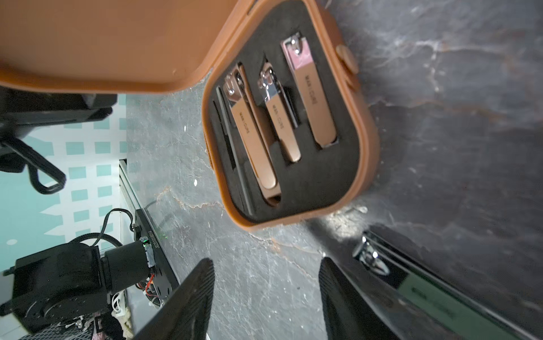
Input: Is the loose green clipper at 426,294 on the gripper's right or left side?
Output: right
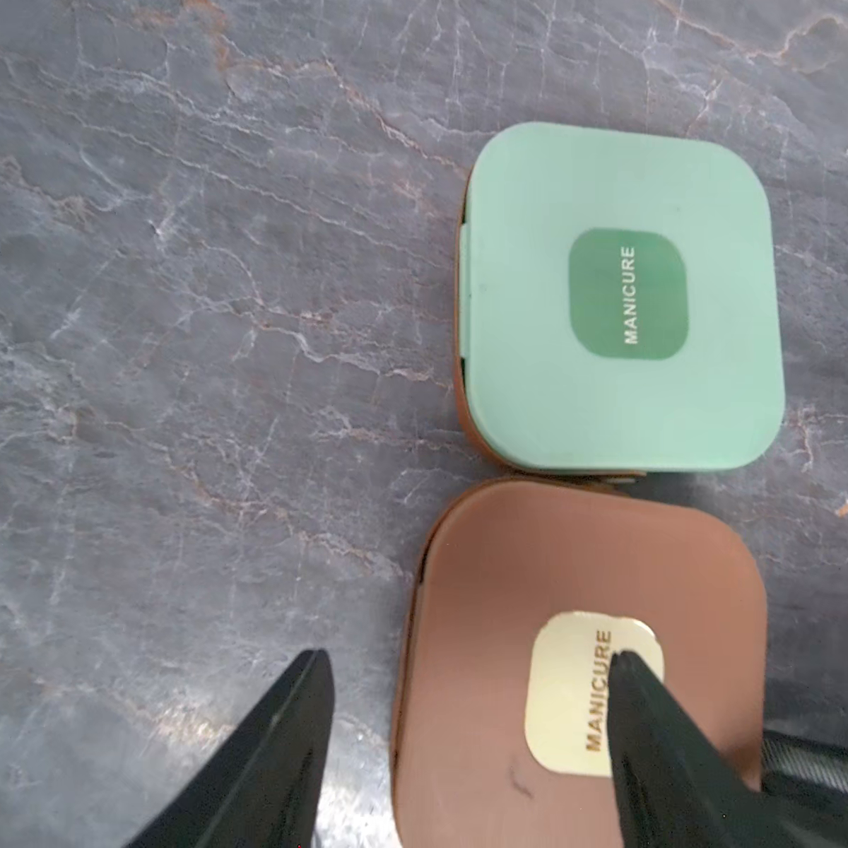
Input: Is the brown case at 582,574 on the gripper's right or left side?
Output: right
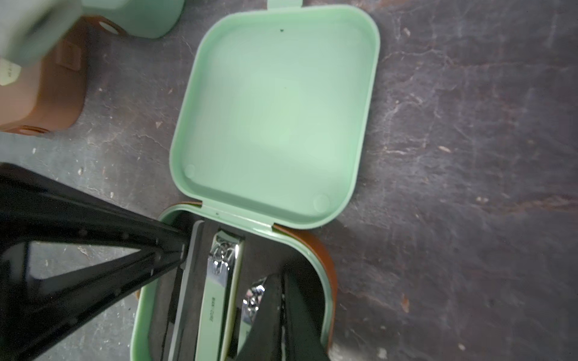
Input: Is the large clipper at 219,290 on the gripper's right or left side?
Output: left
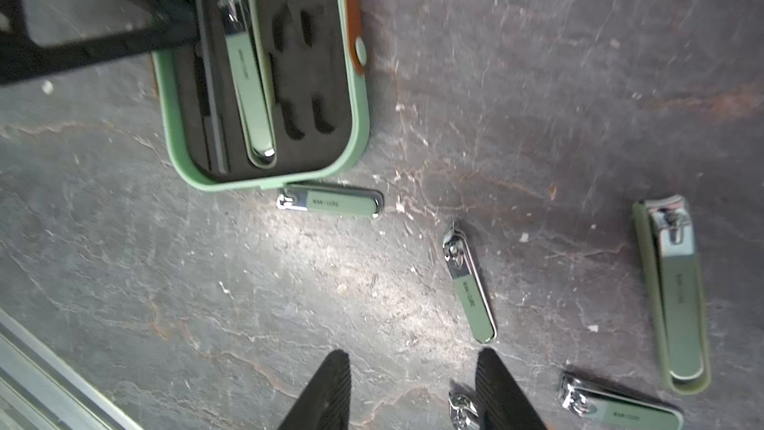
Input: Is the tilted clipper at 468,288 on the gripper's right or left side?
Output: right
